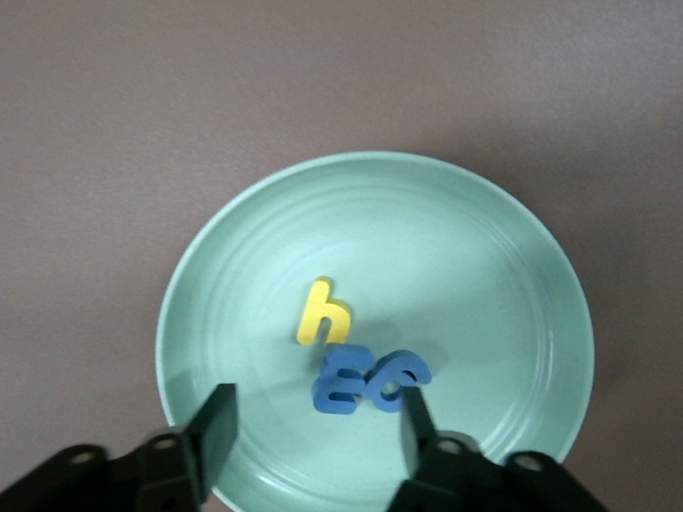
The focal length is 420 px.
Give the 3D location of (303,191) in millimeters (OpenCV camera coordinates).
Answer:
(-19, -31, 188)

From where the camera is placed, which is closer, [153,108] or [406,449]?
[406,449]

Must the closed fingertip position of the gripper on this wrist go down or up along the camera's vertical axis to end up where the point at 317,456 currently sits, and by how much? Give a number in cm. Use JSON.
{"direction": "down", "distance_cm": 4.4}

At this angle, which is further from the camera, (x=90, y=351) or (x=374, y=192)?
(x=90, y=351)

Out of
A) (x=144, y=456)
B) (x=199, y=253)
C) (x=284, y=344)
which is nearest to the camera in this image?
(x=144, y=456)

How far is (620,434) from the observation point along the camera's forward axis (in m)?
0.219

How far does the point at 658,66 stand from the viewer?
0.610 feet

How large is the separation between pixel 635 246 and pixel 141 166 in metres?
0.246

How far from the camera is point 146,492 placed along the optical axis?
8.7 cm

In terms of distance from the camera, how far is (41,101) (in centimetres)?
19.8

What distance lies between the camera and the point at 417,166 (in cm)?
17.4

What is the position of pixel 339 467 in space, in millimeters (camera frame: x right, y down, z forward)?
(-3, 112, 223)

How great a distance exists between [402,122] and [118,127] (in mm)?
137

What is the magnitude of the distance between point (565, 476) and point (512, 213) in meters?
0.107

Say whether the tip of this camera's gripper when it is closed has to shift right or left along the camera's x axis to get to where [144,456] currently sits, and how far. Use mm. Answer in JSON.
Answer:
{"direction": "left", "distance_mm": 42}

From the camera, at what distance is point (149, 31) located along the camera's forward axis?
19.1cm

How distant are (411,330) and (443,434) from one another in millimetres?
90

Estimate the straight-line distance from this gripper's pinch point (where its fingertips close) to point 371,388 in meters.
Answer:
0.048

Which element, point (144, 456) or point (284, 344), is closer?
point (144, 456)

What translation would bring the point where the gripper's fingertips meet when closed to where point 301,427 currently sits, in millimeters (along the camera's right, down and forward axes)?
(-13, 27, 57)

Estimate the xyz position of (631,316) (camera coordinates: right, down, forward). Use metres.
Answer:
(0.145, 0.028, 0.207)

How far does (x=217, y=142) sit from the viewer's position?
0.199 meters

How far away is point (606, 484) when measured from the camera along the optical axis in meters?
0.224

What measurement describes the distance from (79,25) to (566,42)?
224 mm

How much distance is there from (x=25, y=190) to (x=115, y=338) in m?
0.087

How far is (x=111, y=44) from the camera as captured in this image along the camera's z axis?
0.631 ft

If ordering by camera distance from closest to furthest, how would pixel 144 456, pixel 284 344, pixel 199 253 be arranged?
pixel 144 456 < pixel 199 253 < pixel 284 344
